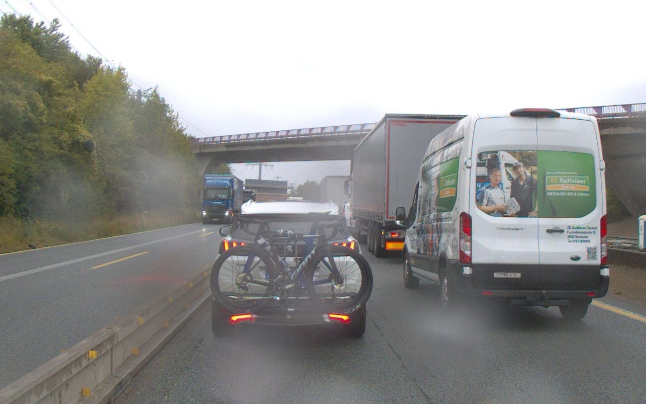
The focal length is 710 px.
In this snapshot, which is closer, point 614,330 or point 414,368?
point 414,368

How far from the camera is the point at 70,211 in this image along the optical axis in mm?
35306

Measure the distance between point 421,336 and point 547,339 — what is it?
151 cm

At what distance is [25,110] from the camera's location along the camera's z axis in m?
34.5

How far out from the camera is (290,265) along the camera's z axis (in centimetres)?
731

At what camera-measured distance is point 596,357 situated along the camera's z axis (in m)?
7.38

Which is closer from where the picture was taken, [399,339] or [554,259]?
[399,339]

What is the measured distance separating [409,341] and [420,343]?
0.26 m

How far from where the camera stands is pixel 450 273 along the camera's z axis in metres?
9.34

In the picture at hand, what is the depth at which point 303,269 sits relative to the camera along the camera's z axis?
23.2ft

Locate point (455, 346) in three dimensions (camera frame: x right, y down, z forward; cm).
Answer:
(159, 164, 848)

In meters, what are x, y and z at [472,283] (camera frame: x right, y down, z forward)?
(1.90, 0.98, 8.98)

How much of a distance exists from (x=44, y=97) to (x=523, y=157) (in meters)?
32.2

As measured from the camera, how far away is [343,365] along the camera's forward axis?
699cm

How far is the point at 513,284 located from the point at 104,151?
39.5 m

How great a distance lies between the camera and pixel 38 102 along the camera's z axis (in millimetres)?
36104

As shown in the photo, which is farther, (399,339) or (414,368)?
(399,339)

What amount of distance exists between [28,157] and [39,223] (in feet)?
15.9

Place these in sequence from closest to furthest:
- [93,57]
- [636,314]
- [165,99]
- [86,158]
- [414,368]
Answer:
[414,368] → [636,314] → [86,158] → [165,99] → [93,57]

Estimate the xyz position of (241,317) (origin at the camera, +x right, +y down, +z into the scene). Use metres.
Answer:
(-0.81, 1.09, 7.03)

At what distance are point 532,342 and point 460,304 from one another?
1.19 meters

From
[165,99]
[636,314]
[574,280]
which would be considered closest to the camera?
[574,280]

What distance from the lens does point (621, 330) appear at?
29.6 feet
